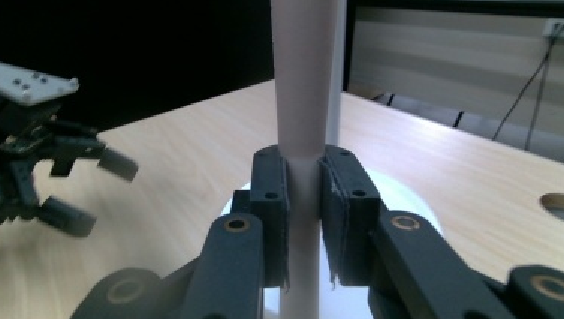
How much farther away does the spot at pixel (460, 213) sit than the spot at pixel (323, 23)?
259 millimeters
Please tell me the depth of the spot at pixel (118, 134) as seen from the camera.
545 millimeters
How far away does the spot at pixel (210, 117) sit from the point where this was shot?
577 millimeters
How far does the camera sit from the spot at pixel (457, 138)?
463 millimeters
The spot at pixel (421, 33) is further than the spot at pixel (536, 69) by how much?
280 millimeters
